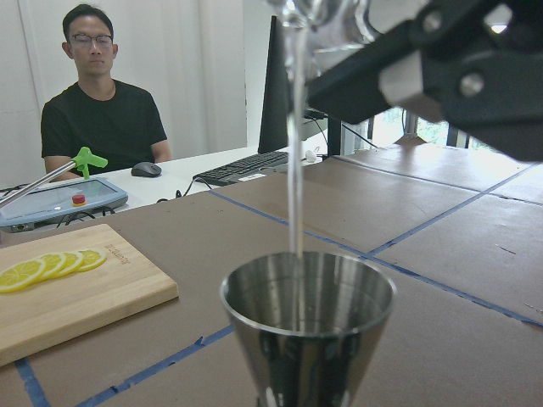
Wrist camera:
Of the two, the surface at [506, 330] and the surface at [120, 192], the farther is the surface at [120, 192].
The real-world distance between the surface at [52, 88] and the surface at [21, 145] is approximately 36.8 centimetres.
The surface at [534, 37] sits 12.5 centimetres from the camera.
